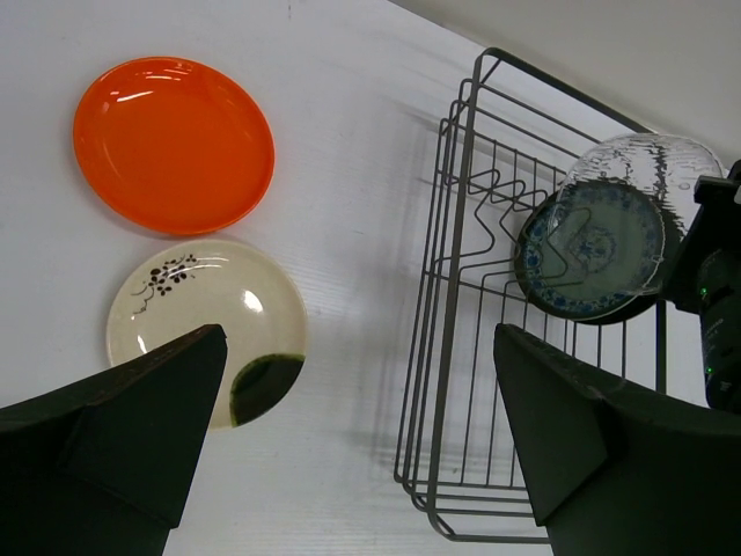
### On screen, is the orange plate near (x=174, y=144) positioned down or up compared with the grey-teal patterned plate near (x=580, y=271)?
up

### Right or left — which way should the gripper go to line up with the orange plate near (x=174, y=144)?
left

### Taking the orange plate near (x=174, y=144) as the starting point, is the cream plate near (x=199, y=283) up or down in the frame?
down

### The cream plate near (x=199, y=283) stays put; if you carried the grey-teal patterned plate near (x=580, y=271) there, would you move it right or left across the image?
left

